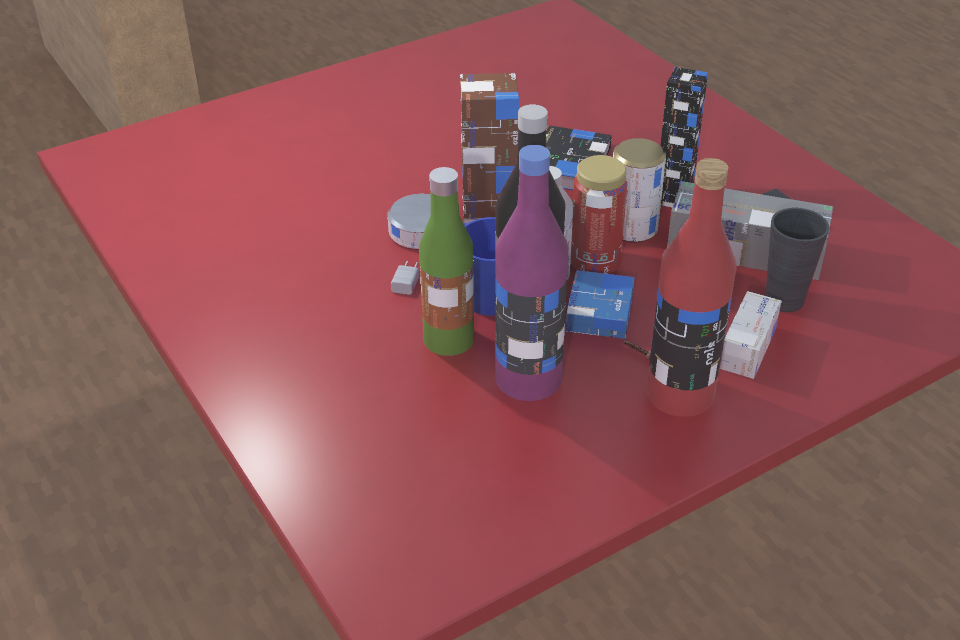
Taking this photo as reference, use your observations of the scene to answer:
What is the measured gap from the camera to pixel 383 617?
3.657ft

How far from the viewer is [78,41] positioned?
3.123 meters

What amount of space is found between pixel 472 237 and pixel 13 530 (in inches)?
47.31

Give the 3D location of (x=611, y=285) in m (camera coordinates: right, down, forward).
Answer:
(0.159, -0.042, 1.442)

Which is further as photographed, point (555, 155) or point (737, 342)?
point (555, 155)

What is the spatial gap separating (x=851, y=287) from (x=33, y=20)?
9.969 ft

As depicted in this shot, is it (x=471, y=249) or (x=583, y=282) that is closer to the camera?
(x=471, y=249)

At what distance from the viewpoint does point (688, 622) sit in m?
2.010

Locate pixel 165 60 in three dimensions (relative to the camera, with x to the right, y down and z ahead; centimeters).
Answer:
(-78.6, -64.8, 298.1)

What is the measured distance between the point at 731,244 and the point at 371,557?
2.057 feet

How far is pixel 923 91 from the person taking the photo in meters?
3.346

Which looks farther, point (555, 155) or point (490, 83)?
point (555, 155)

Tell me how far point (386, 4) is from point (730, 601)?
2400mm

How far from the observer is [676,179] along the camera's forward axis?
5.191 feet

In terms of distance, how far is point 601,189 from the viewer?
141.1cm

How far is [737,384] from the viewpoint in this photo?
1350 mm

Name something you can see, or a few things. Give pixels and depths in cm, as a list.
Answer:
- box [487,139]: 149.7 cm
- charger [405,279]: 147.1 cm

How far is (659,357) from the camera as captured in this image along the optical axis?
4.196 feet
